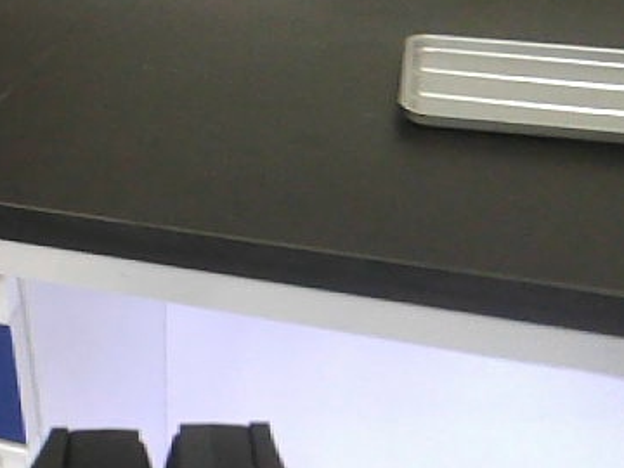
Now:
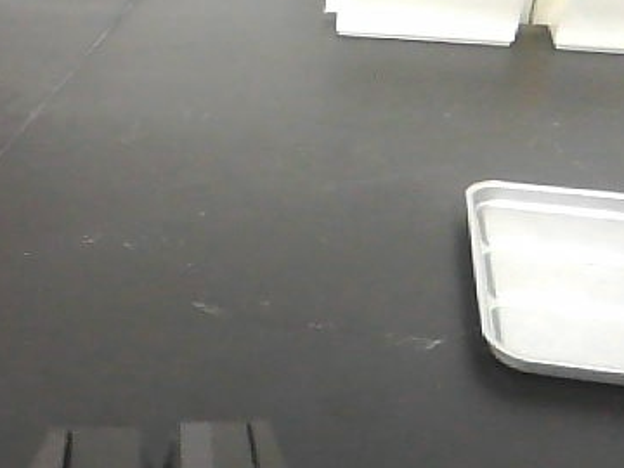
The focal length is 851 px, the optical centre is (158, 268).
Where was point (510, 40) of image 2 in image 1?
out of view
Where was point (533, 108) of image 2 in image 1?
[474, 2]
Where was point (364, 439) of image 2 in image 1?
[315, 153]
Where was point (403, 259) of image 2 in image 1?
[358, 77]
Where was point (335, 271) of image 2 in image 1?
[310, 83]
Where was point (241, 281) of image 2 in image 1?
[245, 87]
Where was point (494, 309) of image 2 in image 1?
[416, 98]
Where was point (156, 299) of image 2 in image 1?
[187, 94]
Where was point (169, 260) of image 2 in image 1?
[197, 77]
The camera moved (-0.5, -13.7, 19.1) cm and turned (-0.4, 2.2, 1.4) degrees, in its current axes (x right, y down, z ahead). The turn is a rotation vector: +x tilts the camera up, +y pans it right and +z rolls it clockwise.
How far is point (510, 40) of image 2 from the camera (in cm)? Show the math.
Match in image 1: out of view, so can't triangulate
Estimated depth ≈ 64.2 cm
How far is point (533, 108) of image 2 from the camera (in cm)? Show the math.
Match in image 1: (474, 2)
Lens distortion: small
Corrected for the turn = (474, 2) rotated by (0.4, -2.2, -1.4) degrees = (431, -8)
Parallax in y = -8 - 108 = -116 px
Pixels from centre = -8 - 268 = -276 px
Depth = (focal length * move down - pixels from centre * move ahead) / parallax = (851 * (-13.7) - (-276) * 19.1) / (-116) = (-11658.7 - (-5271.6)) / (-116) = -6387.1 / (-116) = 55.1 cm
